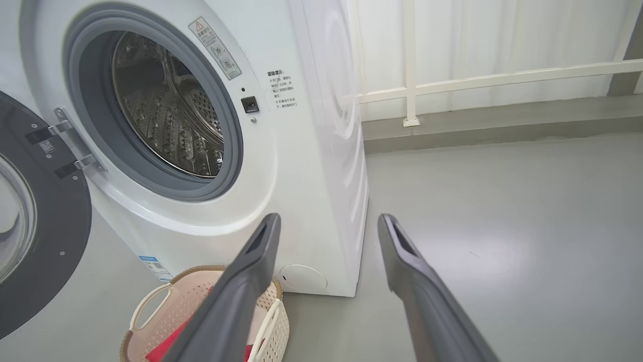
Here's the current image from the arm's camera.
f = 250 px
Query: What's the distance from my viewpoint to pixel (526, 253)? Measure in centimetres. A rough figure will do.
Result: 61 centimetres
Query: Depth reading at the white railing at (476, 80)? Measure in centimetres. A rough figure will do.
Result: 110 centimetres
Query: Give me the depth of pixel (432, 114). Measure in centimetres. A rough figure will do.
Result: 129 centimetres
